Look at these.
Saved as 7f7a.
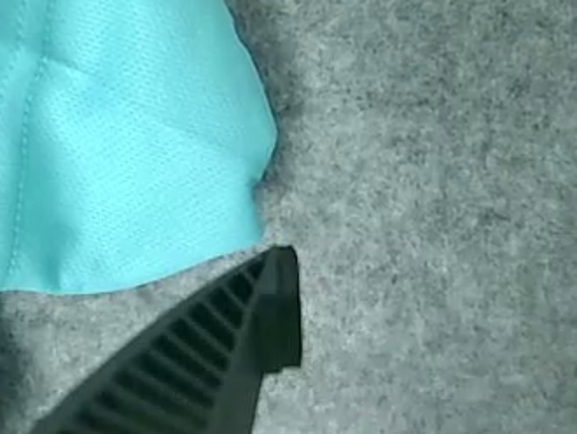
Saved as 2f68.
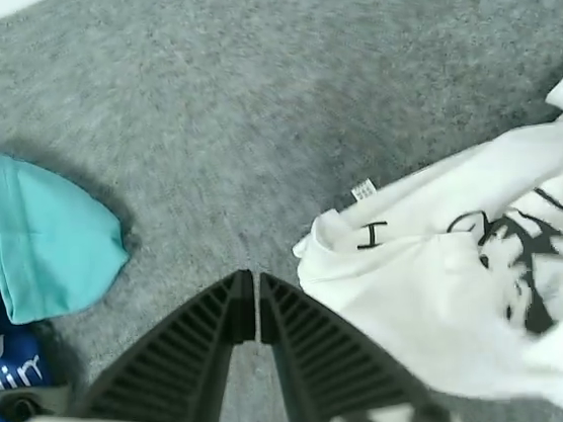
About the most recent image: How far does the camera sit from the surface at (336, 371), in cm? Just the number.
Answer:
9.2
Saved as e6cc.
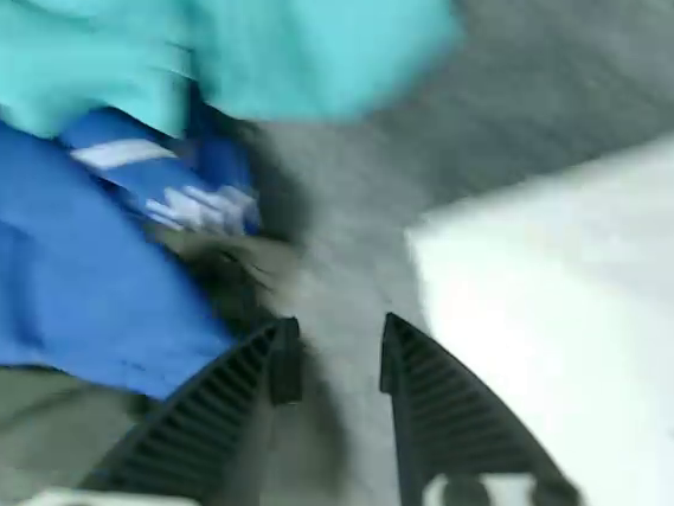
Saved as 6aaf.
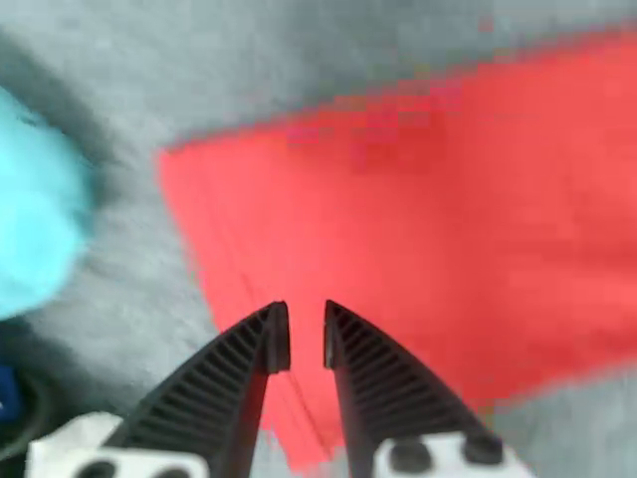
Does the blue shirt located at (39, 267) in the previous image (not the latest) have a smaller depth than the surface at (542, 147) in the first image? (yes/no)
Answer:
yes
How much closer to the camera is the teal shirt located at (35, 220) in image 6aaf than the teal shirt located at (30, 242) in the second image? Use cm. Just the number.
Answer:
12.3
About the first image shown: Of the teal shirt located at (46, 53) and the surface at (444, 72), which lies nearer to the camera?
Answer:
teal shirt located at (46, 53)
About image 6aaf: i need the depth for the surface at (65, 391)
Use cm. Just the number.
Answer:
21.8
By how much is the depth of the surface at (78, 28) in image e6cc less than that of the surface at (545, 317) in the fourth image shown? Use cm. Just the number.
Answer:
5.0
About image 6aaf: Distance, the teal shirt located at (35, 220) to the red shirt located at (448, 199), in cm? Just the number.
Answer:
16.1
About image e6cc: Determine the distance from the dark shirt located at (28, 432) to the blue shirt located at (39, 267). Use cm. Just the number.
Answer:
5.8
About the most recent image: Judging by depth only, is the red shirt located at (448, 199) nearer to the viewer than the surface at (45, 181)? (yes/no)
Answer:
no
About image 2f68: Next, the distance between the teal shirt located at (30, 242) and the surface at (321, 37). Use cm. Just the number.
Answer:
23.7
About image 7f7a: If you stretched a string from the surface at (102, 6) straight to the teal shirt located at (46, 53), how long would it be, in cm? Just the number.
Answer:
1.6
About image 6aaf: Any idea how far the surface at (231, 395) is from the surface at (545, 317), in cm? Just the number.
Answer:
16.4
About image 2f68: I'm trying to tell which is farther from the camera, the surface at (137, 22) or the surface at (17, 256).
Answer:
surface at (137, 22)
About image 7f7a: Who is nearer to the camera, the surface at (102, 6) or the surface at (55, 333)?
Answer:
surface at (102, 6)
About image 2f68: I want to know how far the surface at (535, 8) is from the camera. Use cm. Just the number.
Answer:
30.9
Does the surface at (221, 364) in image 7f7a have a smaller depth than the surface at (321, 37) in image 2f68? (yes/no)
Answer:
yes
